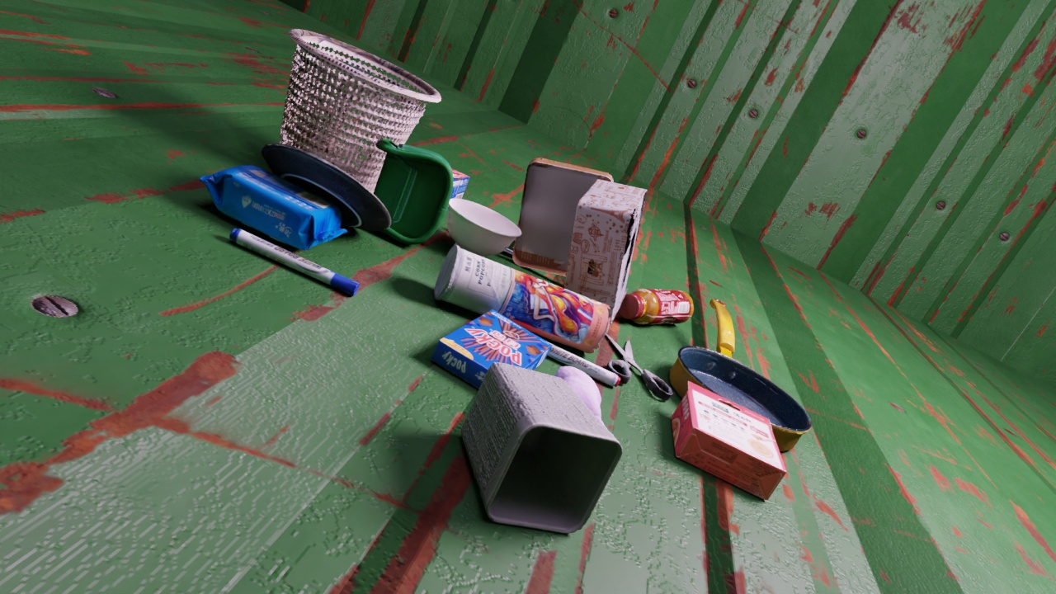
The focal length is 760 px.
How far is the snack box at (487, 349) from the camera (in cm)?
82.8
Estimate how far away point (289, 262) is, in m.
0.811
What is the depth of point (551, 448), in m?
0.578
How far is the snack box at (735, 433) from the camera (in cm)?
87.1
